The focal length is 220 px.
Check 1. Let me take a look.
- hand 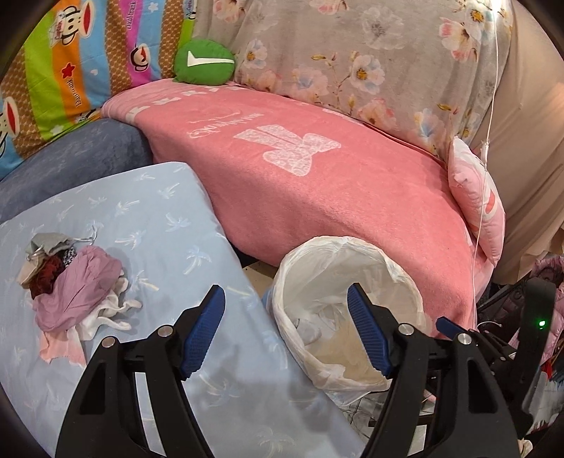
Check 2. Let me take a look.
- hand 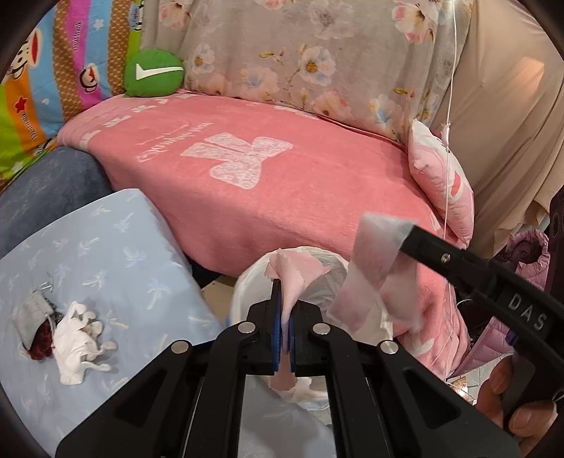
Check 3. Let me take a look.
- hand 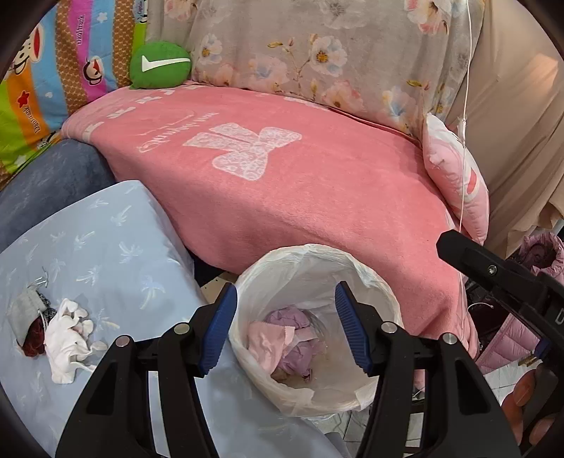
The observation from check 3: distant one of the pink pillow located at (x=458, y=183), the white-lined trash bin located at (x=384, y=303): pink pillow
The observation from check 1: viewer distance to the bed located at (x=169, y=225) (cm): 32.2
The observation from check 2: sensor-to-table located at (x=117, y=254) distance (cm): 29.0
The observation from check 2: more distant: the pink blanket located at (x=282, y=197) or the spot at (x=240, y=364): pink blanket located at (x=282, y=197)
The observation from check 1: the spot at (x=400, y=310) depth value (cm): 33.2
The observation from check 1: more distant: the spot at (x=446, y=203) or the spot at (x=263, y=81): spot at (x=263, y=81)
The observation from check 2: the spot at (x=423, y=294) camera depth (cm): 37.0
